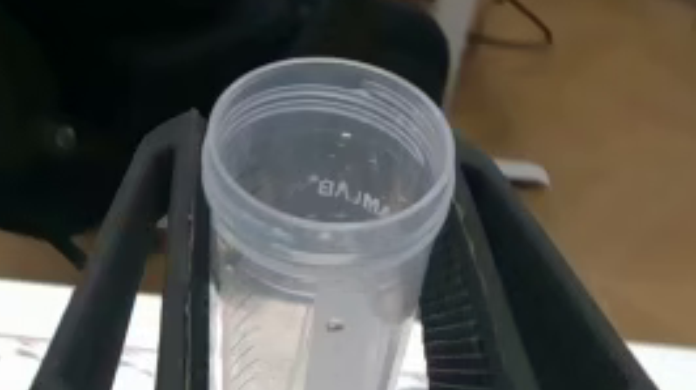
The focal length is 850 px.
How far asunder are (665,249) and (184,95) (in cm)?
126.9

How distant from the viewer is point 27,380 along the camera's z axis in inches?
14.49

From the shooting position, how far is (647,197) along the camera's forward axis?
6.257ft

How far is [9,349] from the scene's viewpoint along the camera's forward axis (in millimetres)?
379

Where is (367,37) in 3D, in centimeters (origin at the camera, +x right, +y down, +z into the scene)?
(1.9, -18.0, 98.3)

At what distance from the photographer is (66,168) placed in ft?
2.709

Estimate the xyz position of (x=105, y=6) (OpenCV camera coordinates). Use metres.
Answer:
(-0.210, -0.163, 0.713)

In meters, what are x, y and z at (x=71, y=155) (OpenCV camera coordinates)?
(-0.267, -0.038, 0.793)

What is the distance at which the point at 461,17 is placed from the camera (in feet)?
5.155

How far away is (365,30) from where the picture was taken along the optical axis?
0.964m

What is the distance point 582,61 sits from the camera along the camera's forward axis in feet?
7.849

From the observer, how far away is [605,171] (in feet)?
6.451

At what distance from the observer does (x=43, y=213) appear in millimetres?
875
